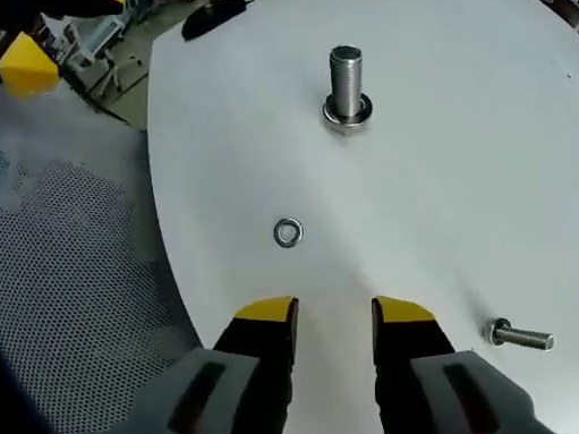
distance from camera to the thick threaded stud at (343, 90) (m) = 0.139
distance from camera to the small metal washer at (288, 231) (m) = 0.156
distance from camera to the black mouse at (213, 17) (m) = 0.268
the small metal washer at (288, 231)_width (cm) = 2.0
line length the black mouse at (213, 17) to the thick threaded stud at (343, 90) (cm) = 31.0
